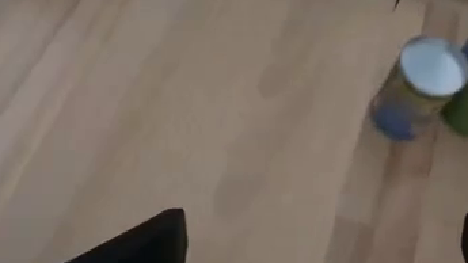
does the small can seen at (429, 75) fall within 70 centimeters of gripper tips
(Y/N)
Y
